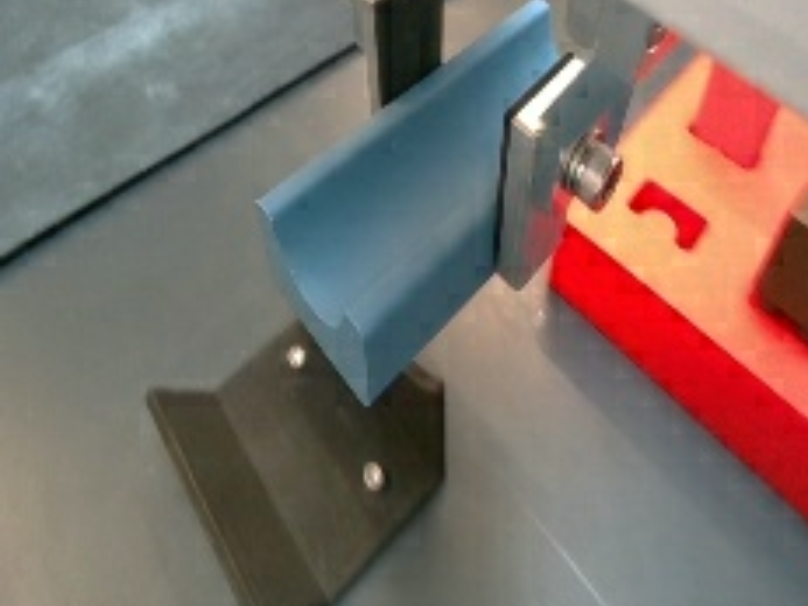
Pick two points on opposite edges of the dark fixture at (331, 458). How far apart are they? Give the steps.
Real size ≈ 12.0 cm
Opposite edges: (199, 520), (443, 406)
Size in pixels = sqrt((443 - 199)^2 + (520 - 406)^2) = 269 px
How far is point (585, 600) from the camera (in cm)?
26.5
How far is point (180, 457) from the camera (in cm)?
26.5
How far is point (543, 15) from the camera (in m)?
0.171
